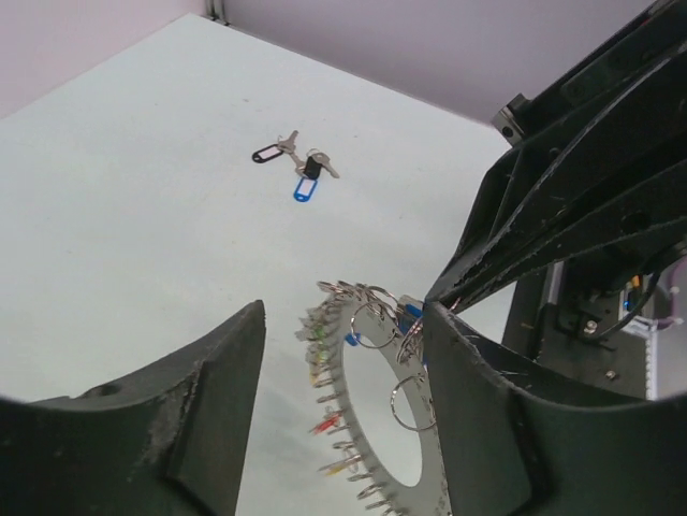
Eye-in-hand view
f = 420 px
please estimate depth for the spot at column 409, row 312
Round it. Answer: 19cm.
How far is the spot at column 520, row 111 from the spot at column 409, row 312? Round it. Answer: 11cm.
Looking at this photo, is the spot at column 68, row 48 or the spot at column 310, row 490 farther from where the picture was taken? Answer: The spot at column 68, row 48.
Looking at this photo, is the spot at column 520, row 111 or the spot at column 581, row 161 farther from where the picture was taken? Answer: The spot at column 520, row 111.
